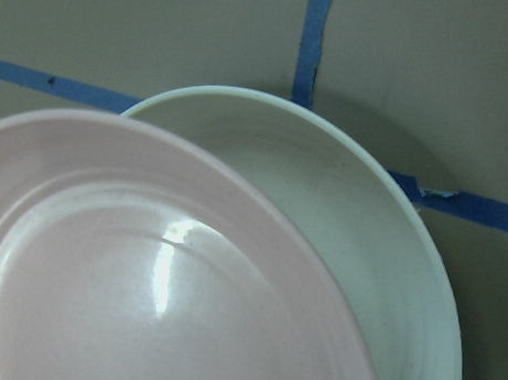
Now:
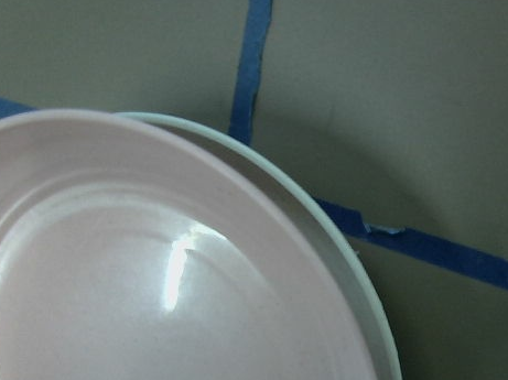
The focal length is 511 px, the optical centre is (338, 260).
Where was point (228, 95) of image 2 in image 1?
[290, 70]
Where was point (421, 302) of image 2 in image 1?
[473, 261]
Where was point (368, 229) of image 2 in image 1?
[423, 193]
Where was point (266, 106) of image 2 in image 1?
[326, 79]
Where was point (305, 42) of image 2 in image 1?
[365, 17]
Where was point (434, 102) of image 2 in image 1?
[489, 71]
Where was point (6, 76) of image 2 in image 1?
[77, 58]
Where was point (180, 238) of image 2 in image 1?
moved
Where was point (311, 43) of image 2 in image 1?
[371, 18]
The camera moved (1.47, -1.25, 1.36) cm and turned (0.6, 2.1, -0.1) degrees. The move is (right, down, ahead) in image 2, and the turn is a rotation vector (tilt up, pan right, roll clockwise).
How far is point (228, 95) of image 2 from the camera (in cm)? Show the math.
Same point in image 1: (290, 70)
Lens distortion: small
Without the rotation = (290, 70) rotated by (-0.6, -2.1, 0.1) degrees = (272, 75)
Disparity in x = 272 - 228 = 44 px
Pixels from centre = 272 - 338 = -66 px
Depth = (focal length * move right - pixels from centre * move ahead) / disparity = (511 * 1.47 - (-66) * 1.36) / 44 = (751.17 - (-89.76)) / 44 = 840.93 / 44 = 19.1 cm
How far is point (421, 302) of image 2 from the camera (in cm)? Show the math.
Same point in image 1: (473, 261)
Lens distortion: small
Without the rotation = (473, 261) rotated by (-0.6, -2.1, 0.1) degrees = (453, 267)
Disparity in y = 267 - 302 = -35 px
Pixels from centre = 267 - 260 = 7 px
Depth = (focal length * move down - pixels from centre * move ahead) / disparity = (511 * (-1.25) - 7 * 1.36) / (-35) = (-638.75 - 9.52) / (-35) = -648.27 / (-35) = 18.5 cm
